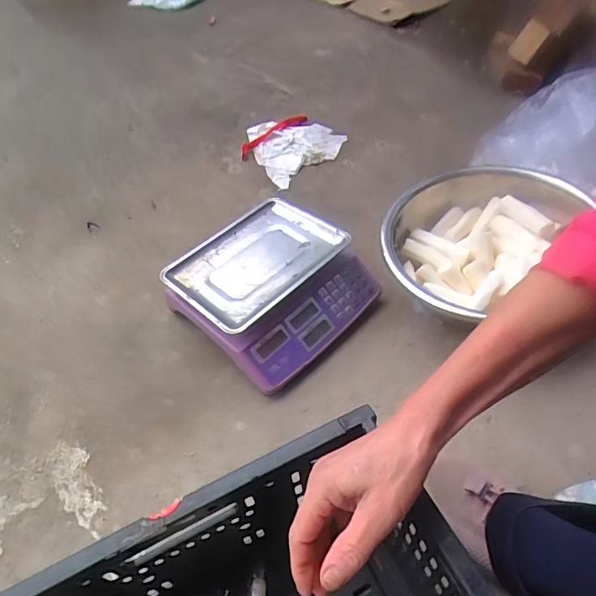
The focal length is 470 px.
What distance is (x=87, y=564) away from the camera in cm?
36.7

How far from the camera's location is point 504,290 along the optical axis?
0.73 m

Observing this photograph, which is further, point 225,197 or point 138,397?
point 225,197

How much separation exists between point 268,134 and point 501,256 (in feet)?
2.47

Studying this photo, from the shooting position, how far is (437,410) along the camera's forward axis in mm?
324

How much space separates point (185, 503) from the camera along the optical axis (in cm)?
39.1

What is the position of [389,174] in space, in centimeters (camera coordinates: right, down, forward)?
(22.3, -30.0, 113.7)

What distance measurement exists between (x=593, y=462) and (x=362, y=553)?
1.563 ft

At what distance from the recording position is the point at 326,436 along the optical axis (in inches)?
16.55

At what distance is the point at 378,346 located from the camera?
763mm

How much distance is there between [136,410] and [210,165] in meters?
0.68

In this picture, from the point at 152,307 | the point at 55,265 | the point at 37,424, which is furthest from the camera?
the point at 55,265

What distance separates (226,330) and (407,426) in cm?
41.4

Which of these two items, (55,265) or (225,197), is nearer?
(55,265)

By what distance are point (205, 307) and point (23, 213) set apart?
0.63 meters

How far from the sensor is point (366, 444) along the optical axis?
32.8cm

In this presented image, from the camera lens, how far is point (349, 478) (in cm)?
31.6

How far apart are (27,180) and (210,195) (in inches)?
18.34

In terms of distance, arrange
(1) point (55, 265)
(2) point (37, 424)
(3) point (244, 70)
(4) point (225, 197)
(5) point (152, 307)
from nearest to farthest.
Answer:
1. (2) point (37, 424)
2. (5) point (152, 307)
3. (1) point (55, 265)
4. (4) point (225, 197)
5. (3) point (244, 70)

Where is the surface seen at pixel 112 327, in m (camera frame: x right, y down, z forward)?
(-0.334, 0.053, 0.840)

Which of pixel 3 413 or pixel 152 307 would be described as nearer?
pixel 3 413

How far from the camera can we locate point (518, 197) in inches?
34.48

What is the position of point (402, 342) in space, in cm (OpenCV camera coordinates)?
(17.2, 7.4, 76.9)
